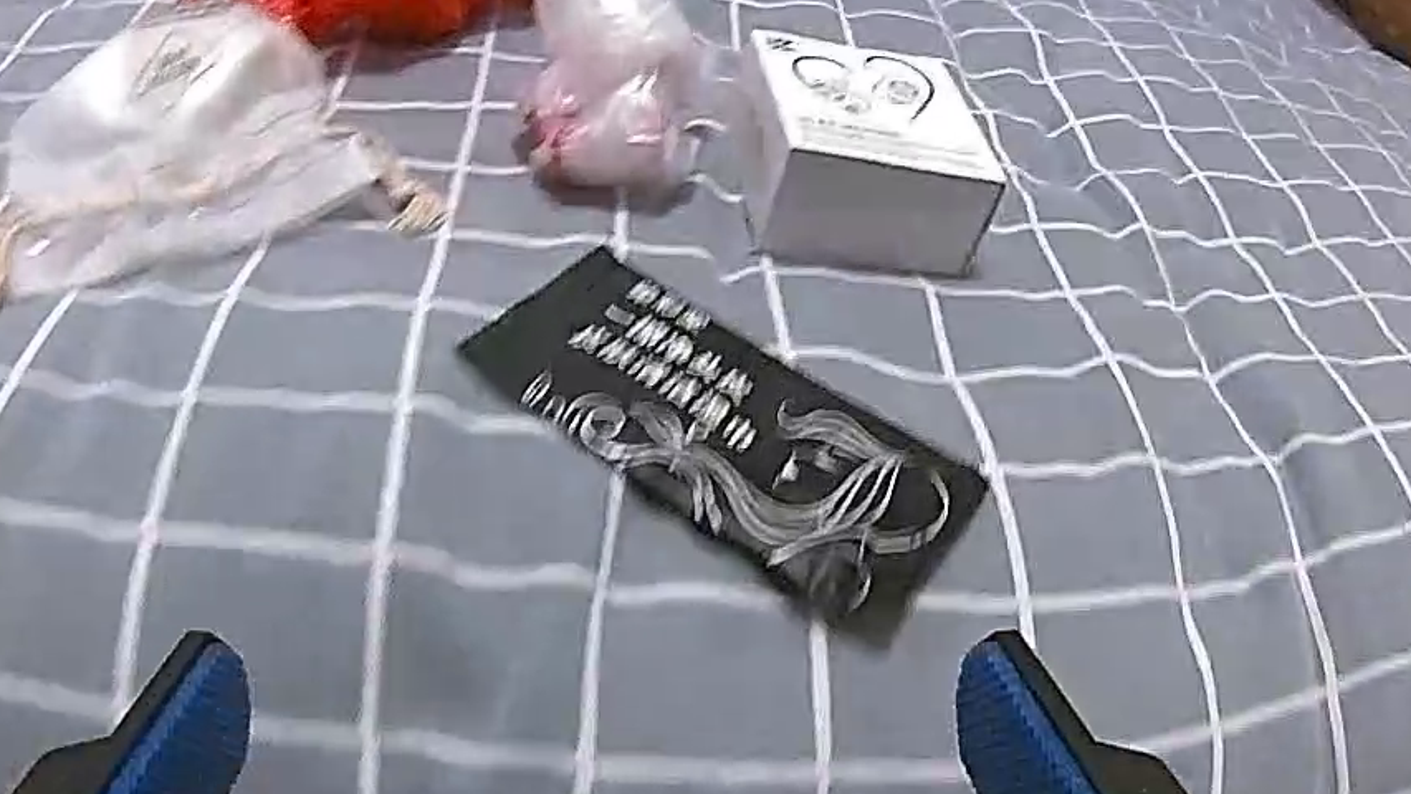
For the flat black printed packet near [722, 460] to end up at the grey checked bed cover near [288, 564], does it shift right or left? left
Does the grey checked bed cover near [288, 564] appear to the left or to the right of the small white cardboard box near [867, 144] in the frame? left
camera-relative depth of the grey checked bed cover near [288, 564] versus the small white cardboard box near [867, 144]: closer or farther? closer
